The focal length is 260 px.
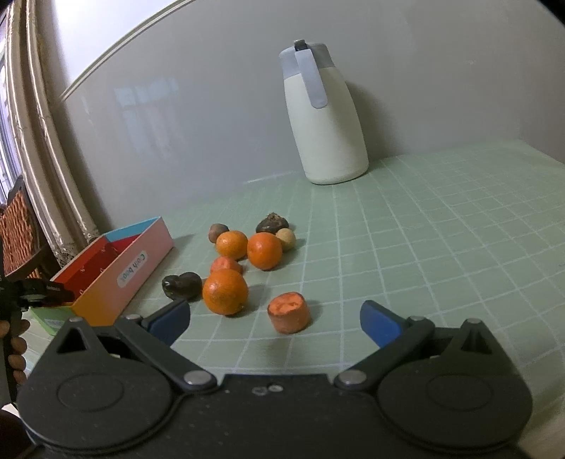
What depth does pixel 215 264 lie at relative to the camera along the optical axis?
0.284 m

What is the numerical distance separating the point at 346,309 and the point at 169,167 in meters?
0.625

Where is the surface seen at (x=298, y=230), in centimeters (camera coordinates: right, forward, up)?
(2.9, 34.5, 1.4)

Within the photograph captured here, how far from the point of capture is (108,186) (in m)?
0.722

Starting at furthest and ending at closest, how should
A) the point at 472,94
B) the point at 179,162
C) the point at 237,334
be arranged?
the point at 179,162 > the point at 472,94 > the point at 237,334

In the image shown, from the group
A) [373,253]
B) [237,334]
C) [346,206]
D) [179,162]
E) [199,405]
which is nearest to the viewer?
[199,405]

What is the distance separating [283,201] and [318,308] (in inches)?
11.40

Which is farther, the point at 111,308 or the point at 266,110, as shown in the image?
the point at 266,110

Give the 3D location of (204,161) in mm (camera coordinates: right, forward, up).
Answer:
(-183, 626, 199)

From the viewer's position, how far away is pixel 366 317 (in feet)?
0.382

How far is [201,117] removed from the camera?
570mm

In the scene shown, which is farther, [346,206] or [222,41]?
[222,41]

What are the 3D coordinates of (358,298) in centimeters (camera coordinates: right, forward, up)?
(6.6, 19.9, -4.6)

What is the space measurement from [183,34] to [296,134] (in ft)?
1.352

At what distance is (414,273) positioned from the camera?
7.92 inches

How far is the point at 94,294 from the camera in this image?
25.0 centimetres

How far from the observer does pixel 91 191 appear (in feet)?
2.444

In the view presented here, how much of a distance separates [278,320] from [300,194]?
326mm

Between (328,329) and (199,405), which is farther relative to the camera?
(328,329)

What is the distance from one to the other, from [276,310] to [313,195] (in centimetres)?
29.9

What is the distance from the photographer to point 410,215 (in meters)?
0.288

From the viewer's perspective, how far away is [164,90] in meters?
0.549

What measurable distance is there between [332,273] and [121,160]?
2.394 ft
